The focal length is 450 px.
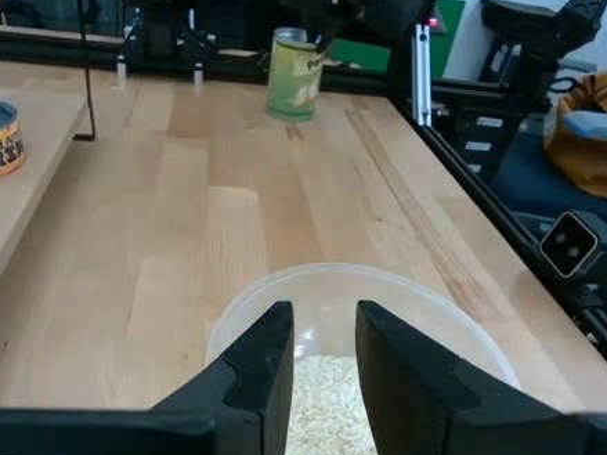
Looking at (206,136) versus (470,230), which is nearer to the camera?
(470,230)

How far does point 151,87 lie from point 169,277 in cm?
38.1

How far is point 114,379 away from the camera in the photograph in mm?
238

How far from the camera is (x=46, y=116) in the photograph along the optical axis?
0.382m

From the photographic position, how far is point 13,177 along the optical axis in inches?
11.83

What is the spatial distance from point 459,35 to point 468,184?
10.271ft

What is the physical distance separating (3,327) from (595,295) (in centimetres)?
42.5

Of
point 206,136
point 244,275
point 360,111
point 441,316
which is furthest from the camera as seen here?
point 360,111

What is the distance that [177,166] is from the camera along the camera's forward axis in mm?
440

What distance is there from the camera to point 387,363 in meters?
0.081

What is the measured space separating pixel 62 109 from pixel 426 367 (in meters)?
0.424

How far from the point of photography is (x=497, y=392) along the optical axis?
0.210 feet

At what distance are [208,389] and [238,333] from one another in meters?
0.178

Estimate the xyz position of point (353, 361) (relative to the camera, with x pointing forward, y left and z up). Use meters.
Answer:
(0.274, -0.030, -0.082)

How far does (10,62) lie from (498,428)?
0.737 m

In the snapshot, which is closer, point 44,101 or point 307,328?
point 307,328

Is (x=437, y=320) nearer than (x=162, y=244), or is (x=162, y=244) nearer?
(x=437, y=320)

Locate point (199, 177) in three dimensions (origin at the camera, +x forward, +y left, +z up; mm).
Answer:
(430, 101, 48)

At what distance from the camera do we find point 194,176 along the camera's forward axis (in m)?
0.431

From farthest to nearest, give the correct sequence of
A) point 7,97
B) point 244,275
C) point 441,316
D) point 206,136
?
point 206,136 > point 7,97 > point 244,275 > point 441,316

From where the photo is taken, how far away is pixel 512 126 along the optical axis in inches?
30.89

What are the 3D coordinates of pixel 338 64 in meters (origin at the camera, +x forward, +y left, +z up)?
(0.754, -0.056, 0.271)

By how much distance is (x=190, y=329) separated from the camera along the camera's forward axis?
27.7 centimetres
